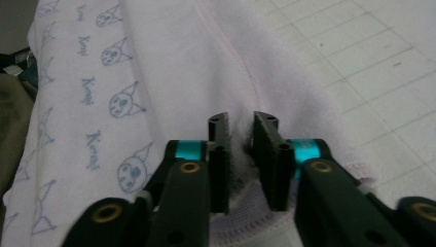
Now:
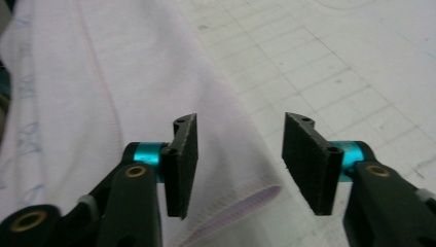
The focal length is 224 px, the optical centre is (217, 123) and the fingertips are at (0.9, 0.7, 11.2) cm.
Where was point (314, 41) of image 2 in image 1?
[363, 16]
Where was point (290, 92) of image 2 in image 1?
[334, 78]
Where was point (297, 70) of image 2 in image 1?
[343, 52]
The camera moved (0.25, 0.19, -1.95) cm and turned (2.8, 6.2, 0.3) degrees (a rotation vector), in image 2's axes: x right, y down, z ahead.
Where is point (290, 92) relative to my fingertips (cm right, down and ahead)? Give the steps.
Match in image 1: (334, 78)
Lens distortion: small
Corrected for the turn = (334, 78) rotated by (-2.8, -6.2, -0.3) degrees = (304, 91)
Parallax in x = 304 - 290 = 14 px
Pixels from centre = 304 - 217 = 87 px
Depth = (focal length * move right - pixels from centre * move ahead) / parallax = (224 * 0.25 - 87 * (-1.95)) / 14 = (56 - (-169.65)) / 14 = 225.65 / 14 = 16.1 cm
Right of the camera = (x - centre x) * depth / focal length = (290 - 217) * 16.1 / 224 = 5.2 cm
Down from the camera = (y - centre y) * depth / focal length = (92 - 123) * 16.1 / 224 = -2.2 cm
From the fingertips = (right, down, depth) - fingertips = (5.2, -2.2, 16.1) - (0.9, 0.7, 11.2) = (4.3, -2.9, 4.9) cm
Between the fingers? no
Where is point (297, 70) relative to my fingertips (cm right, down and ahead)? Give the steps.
Match in image 1: (343, 52)
Lens distortion: small
Corrected for the turn = (343, 52) rotated by (-2.8, -6.2, -0.3) degrees = (311, 67)
Parallax in x = 311 - 297 = 14 px
Pixels from centre = 311 - 217 = 94 px
Depth = (focal length * move right - pixels from centre * move ahead) / parallax = (224 * 0.25 - 94 * (-1.95)) / 14 = (56 - (-183.3)) / 14 = 239.3 / 14 = 17.1 cm
Right of the camera = (x - centre x) * depth / focal length = (297 - 217) * 17.1 / 224 = 6.1 cm
Down from the camera = (y - centre y) * depth / focal length = (70 - 123) * 17.1 / 224 = -4.0 cm
From the fingertips = (right, down, depth) - fingertips = (6.1, -4.0, 17.1) - (0.9, 0.7, 11.2) = (5.2, -4.7, 5.9) cm
Between the fingers? no
